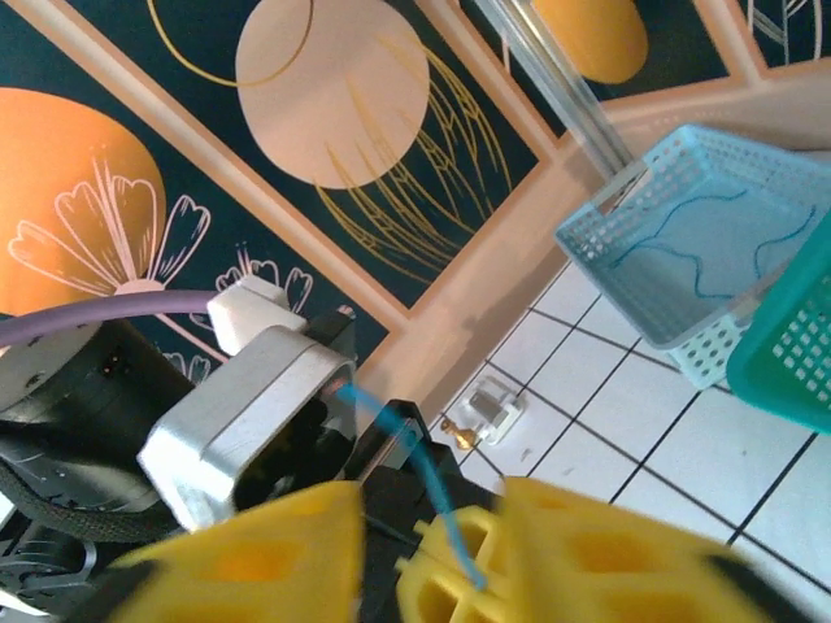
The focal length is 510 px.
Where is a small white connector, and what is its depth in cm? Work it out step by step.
Location: (252, 305)
Edges: (213, 326), (285, 298)
Apparent size = sqrt((285 - 213)**2 + (326 - 298)**2) = 77 px
Actual size ~ 2.2 cm
Depth = focal length * actual size / apparent size = 510 * 2.2 / 77 = 14.6 cm
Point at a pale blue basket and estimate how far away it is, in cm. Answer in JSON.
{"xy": [694, 230], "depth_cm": 60.9}
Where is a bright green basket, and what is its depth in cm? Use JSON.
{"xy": [781, 362], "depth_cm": 35.9}
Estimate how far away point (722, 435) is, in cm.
44.0
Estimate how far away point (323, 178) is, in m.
0.69
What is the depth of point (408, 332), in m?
0.79
